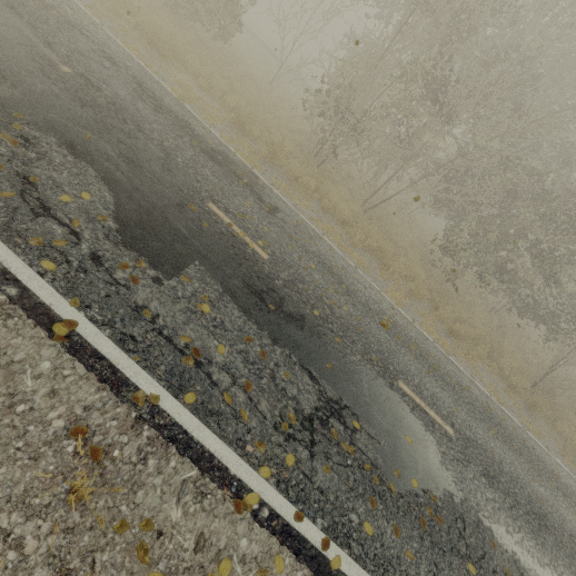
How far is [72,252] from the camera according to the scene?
3.91 metres

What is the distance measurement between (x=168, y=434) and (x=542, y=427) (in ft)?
45.4

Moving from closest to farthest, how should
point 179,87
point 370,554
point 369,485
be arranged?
point 370,554 → point 369,485 → point 179,87

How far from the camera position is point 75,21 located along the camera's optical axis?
312 inches

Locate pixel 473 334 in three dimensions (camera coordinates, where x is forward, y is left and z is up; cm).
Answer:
(1270, -634, -156)

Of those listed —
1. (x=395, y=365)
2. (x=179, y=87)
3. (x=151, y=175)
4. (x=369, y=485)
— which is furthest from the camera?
(x=179, y=87)

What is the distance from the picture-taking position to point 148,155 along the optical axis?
6.20 meters

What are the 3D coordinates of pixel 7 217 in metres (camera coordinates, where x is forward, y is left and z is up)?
(3.64, 3.02, 0.76)

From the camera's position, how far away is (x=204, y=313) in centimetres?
469

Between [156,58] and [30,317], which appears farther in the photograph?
[156,58]

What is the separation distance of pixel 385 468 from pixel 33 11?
10.6 metres

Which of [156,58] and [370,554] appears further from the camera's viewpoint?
[156,58]

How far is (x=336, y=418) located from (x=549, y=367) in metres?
14.3

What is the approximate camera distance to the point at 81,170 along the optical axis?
15.7ft

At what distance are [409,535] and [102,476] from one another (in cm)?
388

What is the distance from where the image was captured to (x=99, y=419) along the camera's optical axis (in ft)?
10.5

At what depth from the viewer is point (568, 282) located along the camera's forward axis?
45.8 feet

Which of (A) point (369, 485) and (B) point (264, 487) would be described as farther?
(A) point (369, 485)

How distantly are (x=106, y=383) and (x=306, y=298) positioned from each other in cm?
400

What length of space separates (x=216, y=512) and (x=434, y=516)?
349cm

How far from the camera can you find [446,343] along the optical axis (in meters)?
11.3

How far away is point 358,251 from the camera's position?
11.8 metres

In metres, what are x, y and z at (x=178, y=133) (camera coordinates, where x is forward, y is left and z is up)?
(7.68, 2.45, 3.43)
